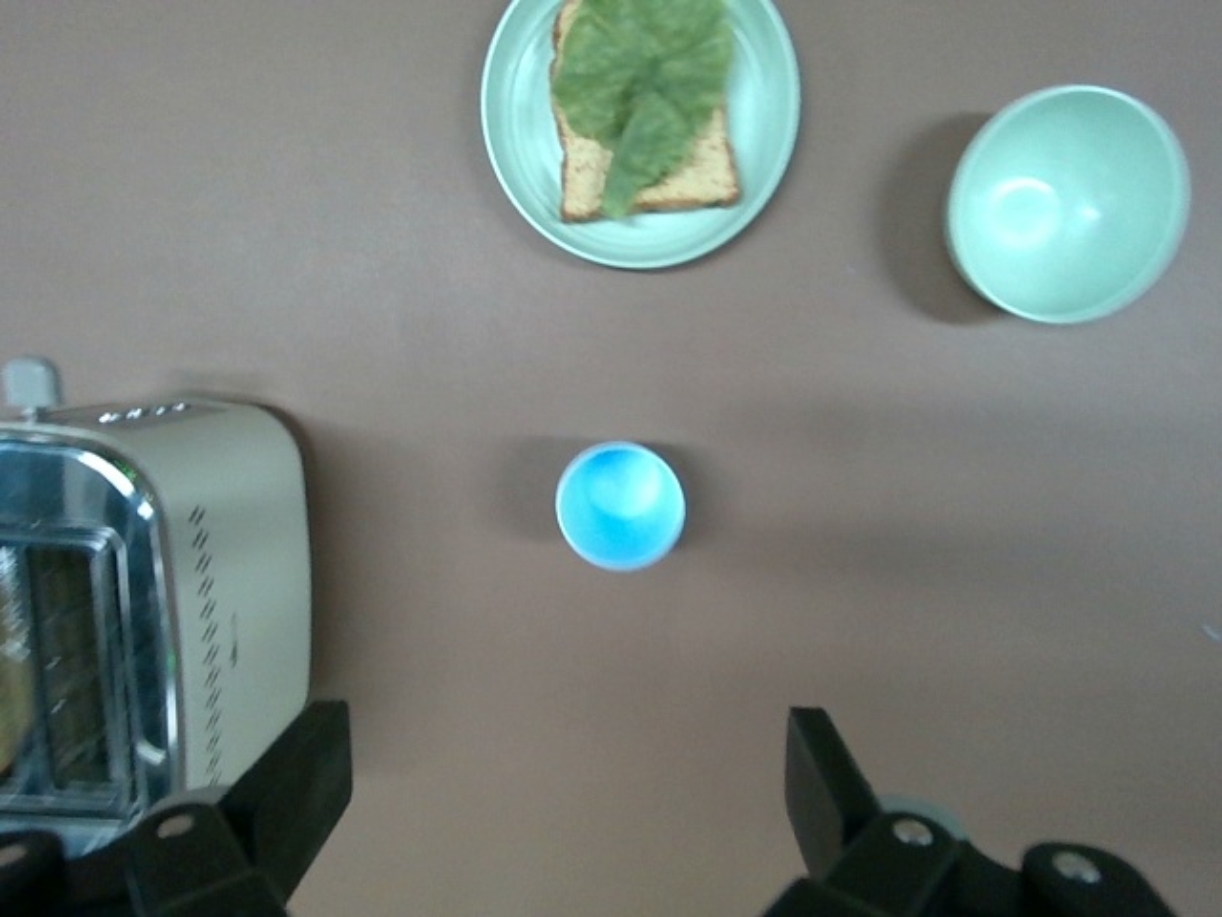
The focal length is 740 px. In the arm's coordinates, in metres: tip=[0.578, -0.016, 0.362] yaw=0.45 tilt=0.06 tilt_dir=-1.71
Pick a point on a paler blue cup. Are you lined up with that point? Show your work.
Paler blue cup: pixel (621, 507)
Going straight down, the gripper lands at: (619, 485)
Offset right in the image ≈ 0.001 m
Offset up in the image ≈ -0.017 m
Image right, in the arm's axes = (cos(yaw), sin(yaw)) = (cos(0.45), sin(0.45)) = (0.900, 0.435)
Image up, in the arm's axes = (-sin(yaw), cos(yaw)) = (-0.435, 0.900)
Move = offset right * image right + offset up * image up = 0.001 * (0.900, 0.435) + (-0.017) * (-0.435, 0.900) = (0.008, -0.015) m
Target = tip + move = (0.578, -0.016) + (0.008, -0.015) = (0.586, -0.031) m
Distance to move = sqrt(0.008^2 + (-0.015)^2) = 0.017 m
Lined up (within 0.02 m)? 0.017 < 0.02, so yes
